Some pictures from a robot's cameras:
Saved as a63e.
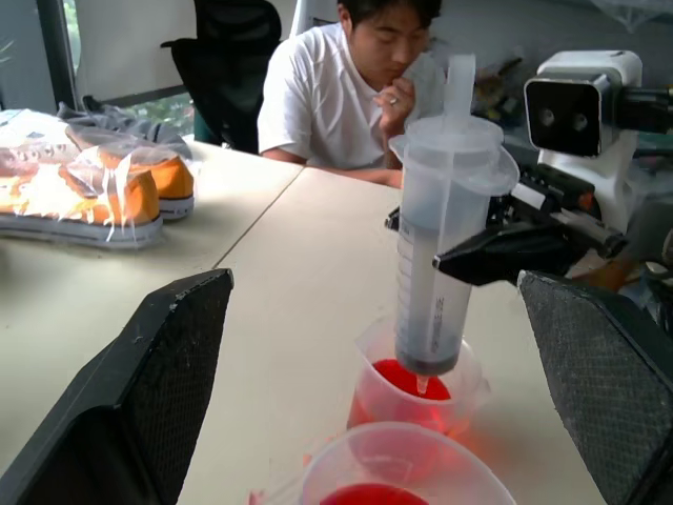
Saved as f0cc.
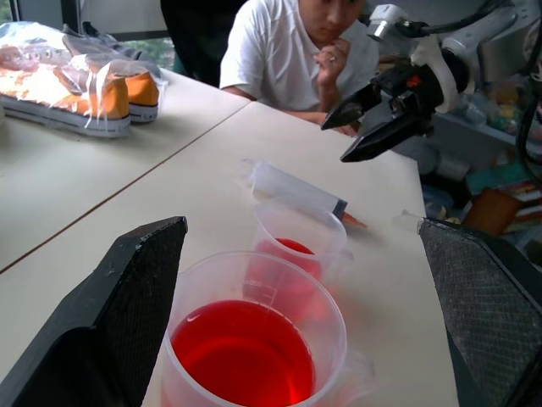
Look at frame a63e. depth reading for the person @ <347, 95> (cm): 90
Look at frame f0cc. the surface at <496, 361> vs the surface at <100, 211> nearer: surface at <496, 361>
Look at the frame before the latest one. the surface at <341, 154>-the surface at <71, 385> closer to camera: surface at <71, 385>
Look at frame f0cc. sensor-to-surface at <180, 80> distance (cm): 75
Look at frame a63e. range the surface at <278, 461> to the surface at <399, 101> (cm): 77
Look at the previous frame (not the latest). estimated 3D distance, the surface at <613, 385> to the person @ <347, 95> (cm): 91
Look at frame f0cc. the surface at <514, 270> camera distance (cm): 6
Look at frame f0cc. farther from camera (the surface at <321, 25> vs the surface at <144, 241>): surface at <321, 25>
